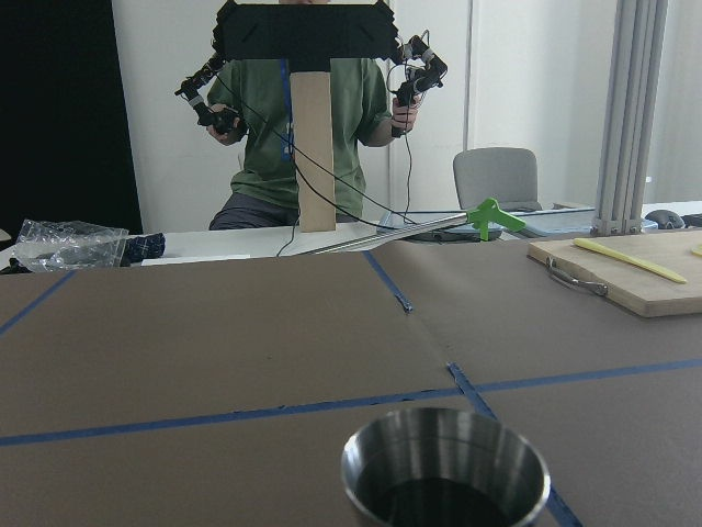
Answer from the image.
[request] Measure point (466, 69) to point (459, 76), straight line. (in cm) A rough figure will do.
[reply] The distance is about 5 cm.
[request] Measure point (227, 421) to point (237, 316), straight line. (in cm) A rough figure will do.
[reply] The distance is about 19 cm.
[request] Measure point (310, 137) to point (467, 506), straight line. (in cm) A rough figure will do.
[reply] The distance is about 122 cm.
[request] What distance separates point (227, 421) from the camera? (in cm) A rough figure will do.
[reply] About 35 cm.
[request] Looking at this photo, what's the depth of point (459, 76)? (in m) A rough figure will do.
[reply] I'd estimate 2.61 m.
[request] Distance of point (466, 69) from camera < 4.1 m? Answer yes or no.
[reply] yes
